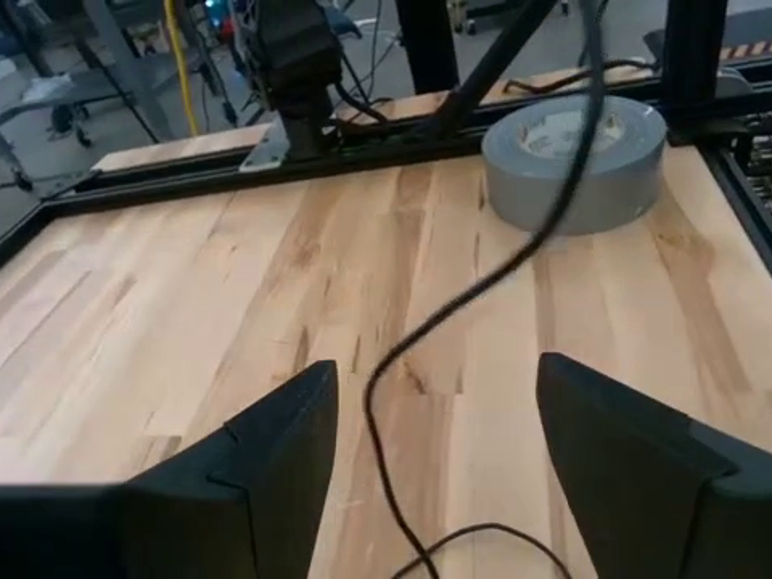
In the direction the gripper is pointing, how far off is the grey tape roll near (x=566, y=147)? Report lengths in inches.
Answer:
Roughly 12.4 in ahead of the tips.
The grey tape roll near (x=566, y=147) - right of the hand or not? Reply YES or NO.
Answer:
YES
